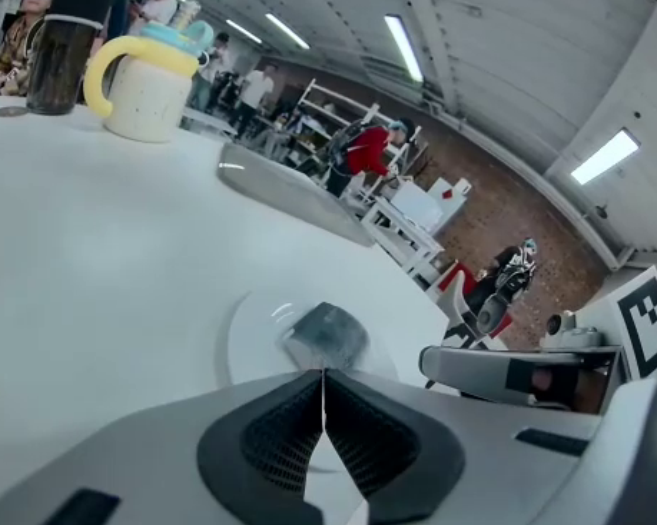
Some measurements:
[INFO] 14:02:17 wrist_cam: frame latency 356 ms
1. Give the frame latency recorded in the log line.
The recorded frame latency is 356 ms.
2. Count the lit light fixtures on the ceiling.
There are four lit ceiling lights.
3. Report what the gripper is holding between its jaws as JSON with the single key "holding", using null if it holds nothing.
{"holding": null}
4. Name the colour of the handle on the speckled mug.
Yellow
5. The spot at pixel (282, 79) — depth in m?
About 4.48 m
